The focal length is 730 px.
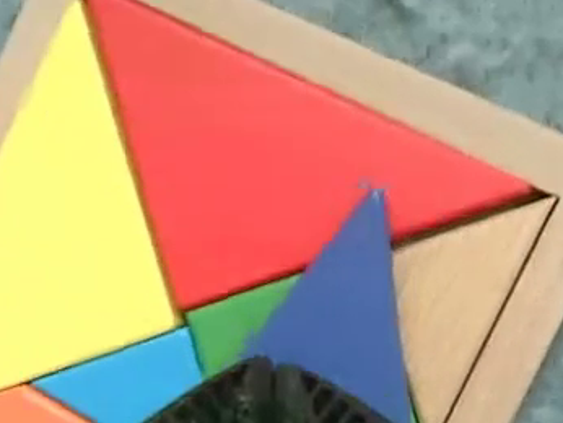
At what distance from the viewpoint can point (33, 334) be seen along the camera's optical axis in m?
0.145

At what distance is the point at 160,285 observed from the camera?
14.0 cm

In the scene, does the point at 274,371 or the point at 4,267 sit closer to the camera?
the point at 274,371

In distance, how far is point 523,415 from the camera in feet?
0.430

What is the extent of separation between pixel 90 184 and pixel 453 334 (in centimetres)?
7.5

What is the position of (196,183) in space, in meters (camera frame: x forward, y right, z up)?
(0.140, -0.016, 0.005)

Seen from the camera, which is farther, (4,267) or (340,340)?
(4,267)

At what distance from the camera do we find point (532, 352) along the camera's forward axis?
0.410 feet

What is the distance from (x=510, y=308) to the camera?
0.127 metres

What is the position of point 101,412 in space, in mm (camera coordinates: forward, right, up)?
(140, -34, -38)

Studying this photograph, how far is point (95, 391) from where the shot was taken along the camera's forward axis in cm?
14.1

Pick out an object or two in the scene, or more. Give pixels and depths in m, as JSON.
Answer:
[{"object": "blue triangle", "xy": [339, 314], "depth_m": 0.129}, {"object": "tray", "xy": [355, 78], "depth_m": 0.137}]

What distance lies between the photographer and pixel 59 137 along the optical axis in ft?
0.485

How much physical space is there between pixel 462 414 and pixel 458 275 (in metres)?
0.024

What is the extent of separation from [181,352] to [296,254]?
0.029 metres

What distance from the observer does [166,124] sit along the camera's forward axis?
0.143 m
